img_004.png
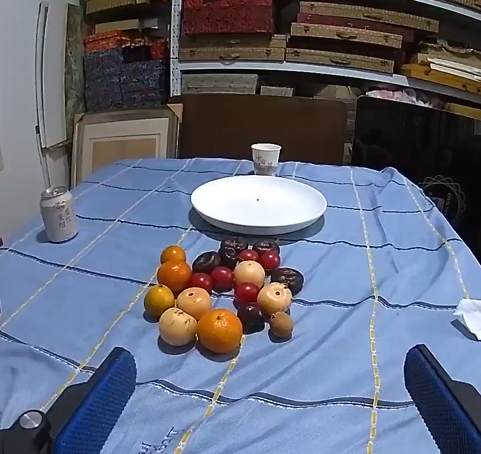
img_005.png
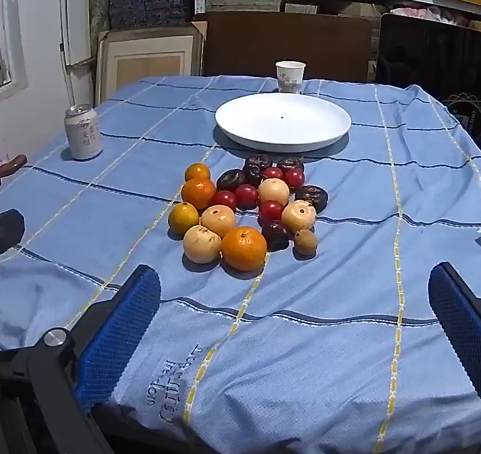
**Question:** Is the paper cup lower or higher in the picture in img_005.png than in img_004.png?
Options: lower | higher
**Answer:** higher

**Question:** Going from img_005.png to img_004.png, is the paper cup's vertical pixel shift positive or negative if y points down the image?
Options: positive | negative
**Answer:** positive

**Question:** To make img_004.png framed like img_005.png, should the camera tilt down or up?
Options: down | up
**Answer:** down

